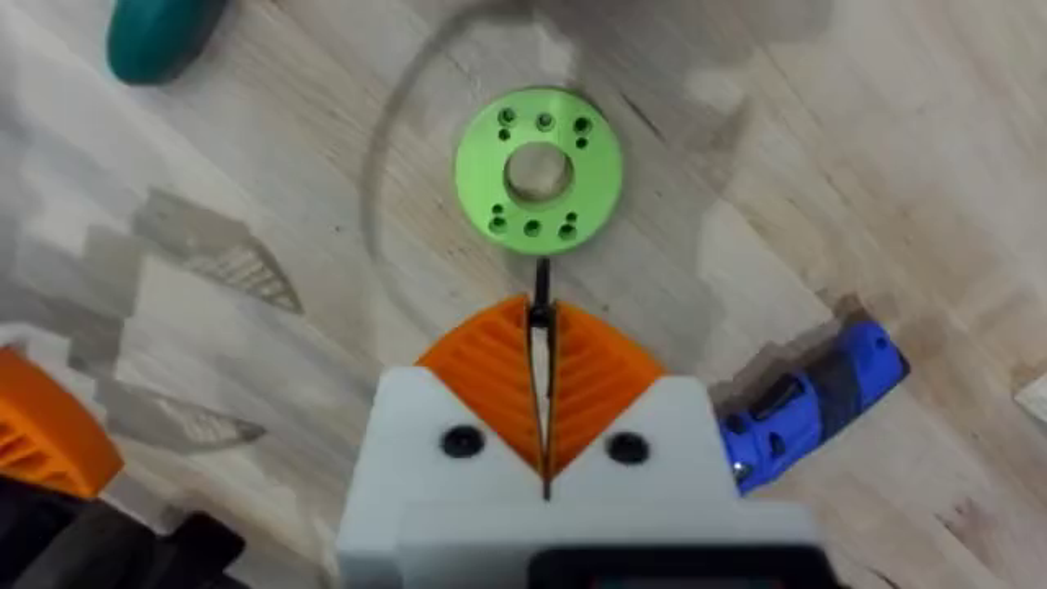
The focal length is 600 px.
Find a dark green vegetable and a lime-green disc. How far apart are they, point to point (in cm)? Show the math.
Dark green vegetable: at (161, 30), depth ≈ 28.1 cm
Lime-green disc: at (540, 115), depth ≈ 30.7 cm
Offset in the image plane ≈ 18.1 cm
Depth offset = 30.7 - 28.1 = 2.6 cm
Total distance = √(offset in the image plane² + depth offset²) = √(18.1² + 2.6²) = 18.3 cm
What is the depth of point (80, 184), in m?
0.34
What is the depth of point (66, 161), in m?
0.33
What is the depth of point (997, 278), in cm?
35.5
